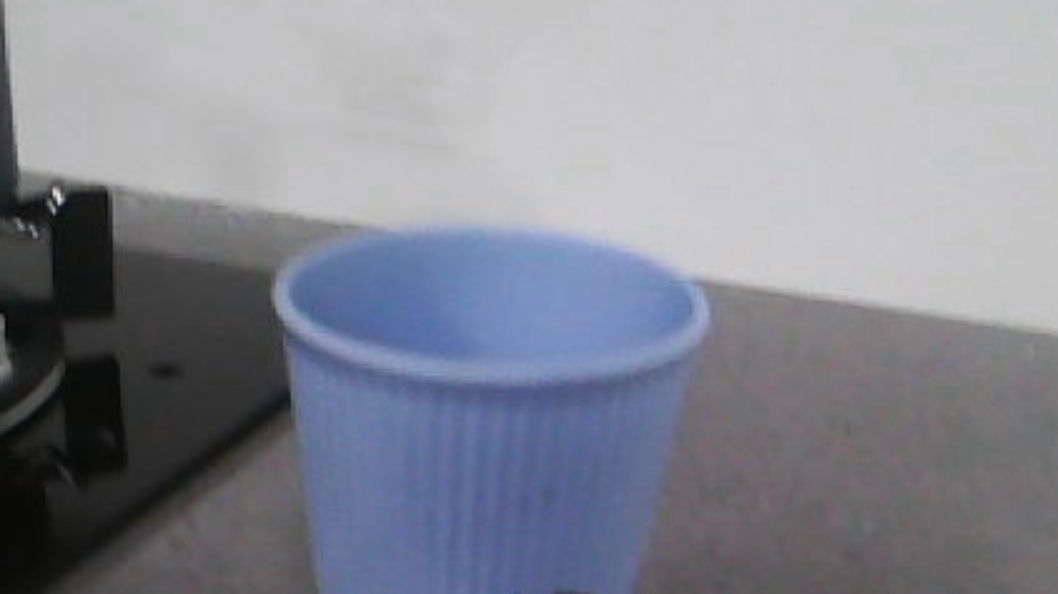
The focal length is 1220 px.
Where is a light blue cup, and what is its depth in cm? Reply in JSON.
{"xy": [487, 374], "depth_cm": 20.8}
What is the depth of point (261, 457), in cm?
38.6
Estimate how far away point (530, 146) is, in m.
0.565
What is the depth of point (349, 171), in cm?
59.5
